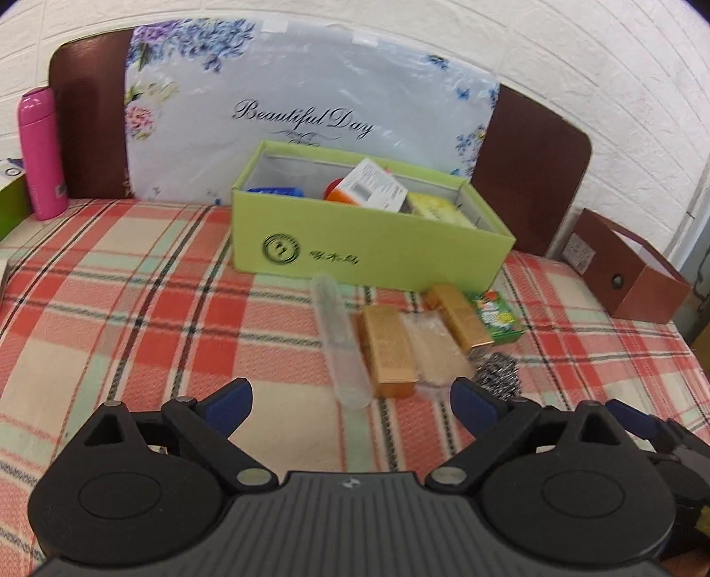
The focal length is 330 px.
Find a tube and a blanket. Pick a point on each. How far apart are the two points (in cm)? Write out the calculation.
Tube: pixel (339, 341), depth: about 27.3 cm
Blanket: pixel (132, 310), depth: about 24.9 cm
Gap in the image plane: about 18.7 cm
Depth gap = 27.3 - 24.9 = 2.4 cm
Distance = sqrt(gap in the image plane^2 + depth gap^2) = sqrt(18.7^2 + 2.4^2) = 18.9 cm
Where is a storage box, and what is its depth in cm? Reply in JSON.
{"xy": [372, 248], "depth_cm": 30.9}
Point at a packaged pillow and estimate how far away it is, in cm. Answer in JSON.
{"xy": [301, 102], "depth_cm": 34.7}
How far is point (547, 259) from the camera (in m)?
0.520
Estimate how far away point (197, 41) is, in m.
0.272
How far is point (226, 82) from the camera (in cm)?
31.5
